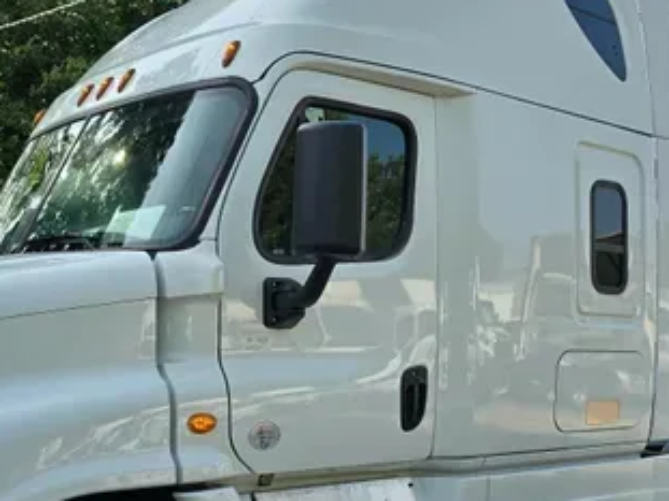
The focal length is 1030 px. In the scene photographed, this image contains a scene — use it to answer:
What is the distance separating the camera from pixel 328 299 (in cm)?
380

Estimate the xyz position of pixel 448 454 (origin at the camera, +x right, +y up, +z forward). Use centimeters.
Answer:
(47, -85, 427)

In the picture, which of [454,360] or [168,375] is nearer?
[168,375]

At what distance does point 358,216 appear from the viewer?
3412 mm

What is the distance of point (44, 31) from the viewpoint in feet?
62.0

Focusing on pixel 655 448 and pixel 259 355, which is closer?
pixel 259 355

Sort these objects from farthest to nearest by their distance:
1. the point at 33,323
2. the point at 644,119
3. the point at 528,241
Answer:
the point at 644,119, the point at 528,241, the point at 33,323

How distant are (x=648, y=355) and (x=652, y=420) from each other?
34 centimetres

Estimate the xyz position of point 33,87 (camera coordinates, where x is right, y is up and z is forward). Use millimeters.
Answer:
(-5557, 3011, 18937)

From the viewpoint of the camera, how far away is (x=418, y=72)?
432 centimetres

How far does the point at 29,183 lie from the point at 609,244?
2788mm

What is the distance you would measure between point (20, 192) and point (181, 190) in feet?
3.80

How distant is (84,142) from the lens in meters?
4.28

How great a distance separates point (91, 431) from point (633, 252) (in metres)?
3.20

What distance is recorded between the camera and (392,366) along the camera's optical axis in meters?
4.03

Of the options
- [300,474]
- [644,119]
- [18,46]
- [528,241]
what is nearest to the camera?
[300,474]

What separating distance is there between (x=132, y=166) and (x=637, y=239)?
2.71 meters

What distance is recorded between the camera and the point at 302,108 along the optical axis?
3.89 m

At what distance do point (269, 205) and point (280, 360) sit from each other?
1.81 feet

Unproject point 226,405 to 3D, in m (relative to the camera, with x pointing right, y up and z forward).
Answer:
(-0.36, -0.53, 3.45)

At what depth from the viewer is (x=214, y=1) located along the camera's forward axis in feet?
15.3

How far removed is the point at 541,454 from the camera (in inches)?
186

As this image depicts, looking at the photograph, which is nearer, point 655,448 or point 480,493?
point 480,493
